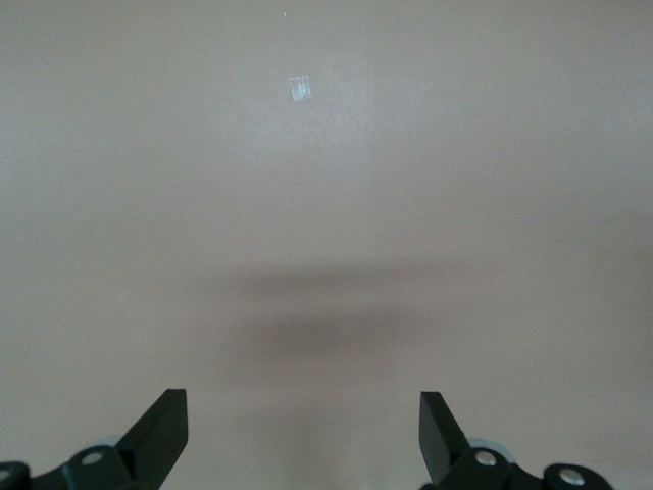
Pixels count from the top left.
<question>What's the z-distance of the spot at pixel <503, 155> from the camera? (in millimetres)</question>
<answer>Roughly 533 mm.</answer>
<question>How far is the spot at pixel <86, 352> from me, looking through this camera? (in millimetres)</question>
<answer>The spot at pixel <86, 352> sits about 593 mm away.</answer>
<question>Give the 3D distance separating the spot at pixel <635, 386> and the spot at pixel <503, 155>. (in millimetres)</question>
<answer>415 mm</answer>
